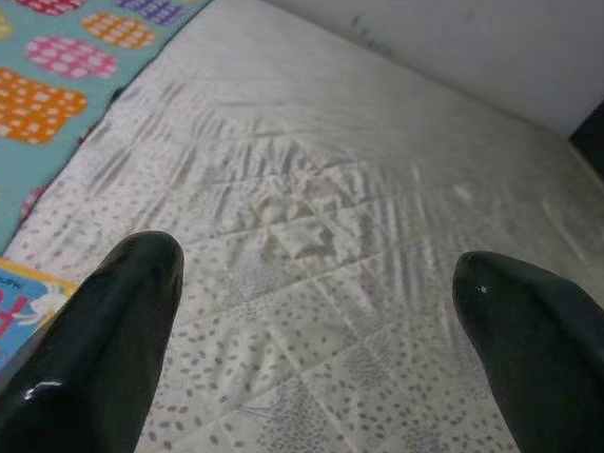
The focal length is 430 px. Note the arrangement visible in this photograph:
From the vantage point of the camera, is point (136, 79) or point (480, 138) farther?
point (480, 138)

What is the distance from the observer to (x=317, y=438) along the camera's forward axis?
40.2 centimetres

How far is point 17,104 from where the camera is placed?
56.1 cm

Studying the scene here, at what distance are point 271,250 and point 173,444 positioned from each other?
0.265m

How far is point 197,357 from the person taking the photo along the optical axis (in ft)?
1.357

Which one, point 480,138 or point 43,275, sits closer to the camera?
point 43,275

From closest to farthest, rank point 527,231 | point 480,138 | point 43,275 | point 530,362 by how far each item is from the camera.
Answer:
point 530,362, point 43,275, point 527,231, point 480,138

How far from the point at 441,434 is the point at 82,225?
1.488ft

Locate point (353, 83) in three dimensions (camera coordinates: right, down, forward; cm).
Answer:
(13.0, -36.2, 110.0)

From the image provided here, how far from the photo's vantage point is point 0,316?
36.3 centimetres

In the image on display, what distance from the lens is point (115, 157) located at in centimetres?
56.7

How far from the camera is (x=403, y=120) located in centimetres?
105.8

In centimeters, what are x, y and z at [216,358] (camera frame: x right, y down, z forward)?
(-8.5, 13.2, 42.0)

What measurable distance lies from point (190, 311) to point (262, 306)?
8.4cm

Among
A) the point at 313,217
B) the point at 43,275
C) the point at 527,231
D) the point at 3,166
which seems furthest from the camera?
the point at 527,231

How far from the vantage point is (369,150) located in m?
0.871

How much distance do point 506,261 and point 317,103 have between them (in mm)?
886

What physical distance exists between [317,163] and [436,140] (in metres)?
0.435

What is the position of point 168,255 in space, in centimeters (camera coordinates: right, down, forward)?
(-2.8, 0.6, 9.0)

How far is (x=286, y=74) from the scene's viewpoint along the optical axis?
97.8 centimetres

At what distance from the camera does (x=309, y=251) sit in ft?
1.921

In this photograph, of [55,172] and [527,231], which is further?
[527,231]

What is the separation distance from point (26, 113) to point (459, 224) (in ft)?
2.337
